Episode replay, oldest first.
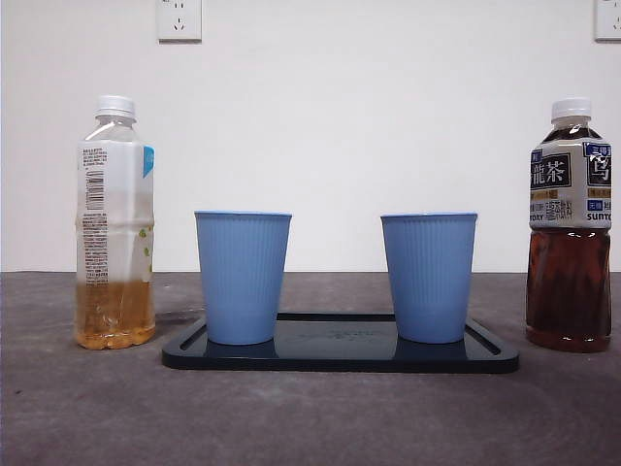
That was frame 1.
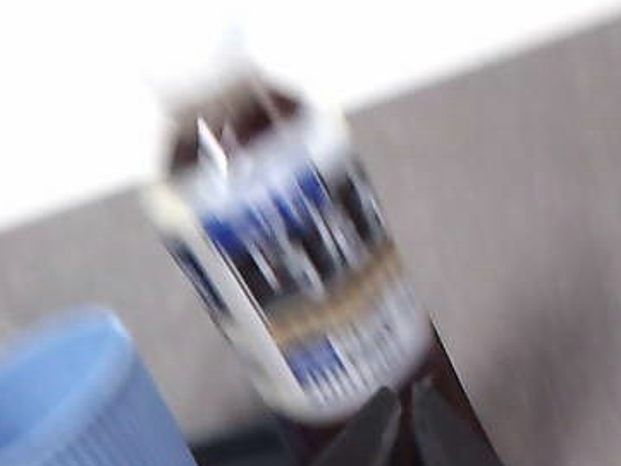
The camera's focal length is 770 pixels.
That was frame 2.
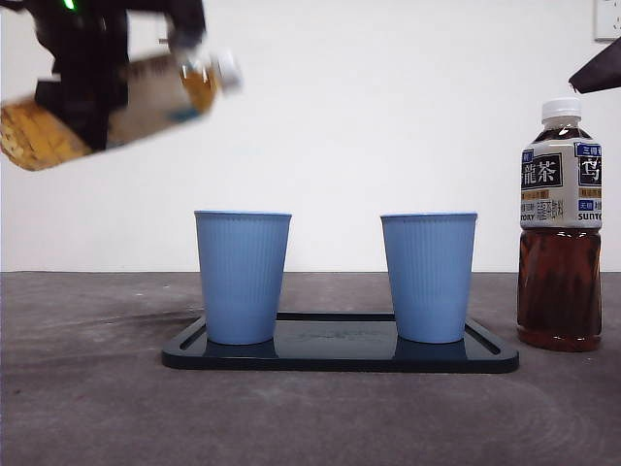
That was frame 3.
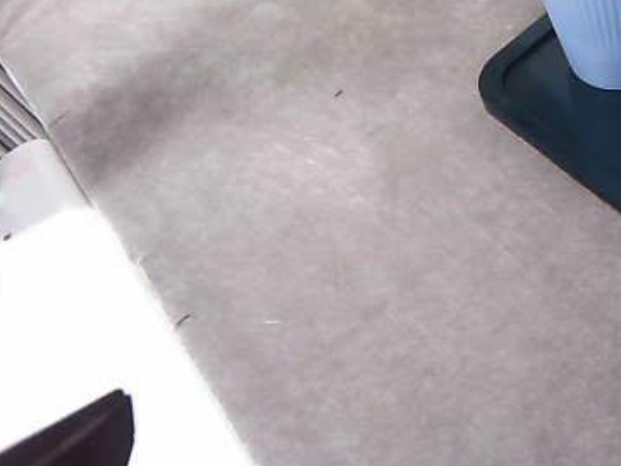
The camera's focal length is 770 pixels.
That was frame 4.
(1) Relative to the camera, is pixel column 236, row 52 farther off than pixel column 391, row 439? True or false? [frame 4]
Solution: true
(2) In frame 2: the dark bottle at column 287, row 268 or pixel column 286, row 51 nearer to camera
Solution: The dark bottle at column 287, row 268, it seems.
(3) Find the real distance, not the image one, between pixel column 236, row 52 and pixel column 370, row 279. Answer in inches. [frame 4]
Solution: Looks like 8.5 inches.
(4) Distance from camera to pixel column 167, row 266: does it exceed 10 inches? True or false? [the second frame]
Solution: true
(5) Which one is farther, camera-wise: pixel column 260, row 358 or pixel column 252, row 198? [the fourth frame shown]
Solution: Pixel column 252, row 198 is farther.
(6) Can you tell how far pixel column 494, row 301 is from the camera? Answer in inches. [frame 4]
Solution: About 13.1 inches.
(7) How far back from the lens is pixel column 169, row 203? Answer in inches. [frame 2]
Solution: I'd say 8.2 inches.
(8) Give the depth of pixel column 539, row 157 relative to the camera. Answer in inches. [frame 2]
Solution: The camera is 20.0 inches from pixel column 539, row 157.
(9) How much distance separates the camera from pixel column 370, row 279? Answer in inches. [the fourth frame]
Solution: Somewhere near 14.5 inches.
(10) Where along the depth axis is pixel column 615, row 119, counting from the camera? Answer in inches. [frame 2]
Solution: Depth: 19.9 inches.
